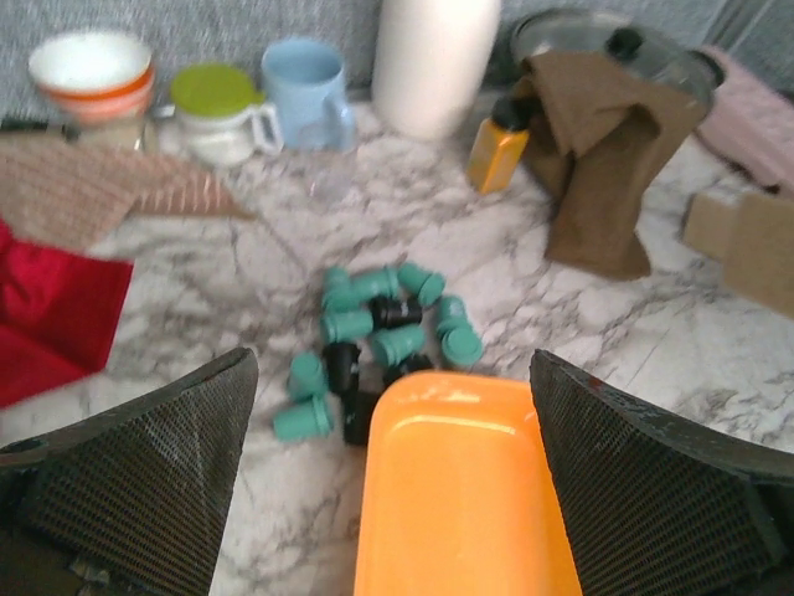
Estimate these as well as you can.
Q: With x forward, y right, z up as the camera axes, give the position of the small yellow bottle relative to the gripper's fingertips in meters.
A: [0.366, 0.119, 0.191]
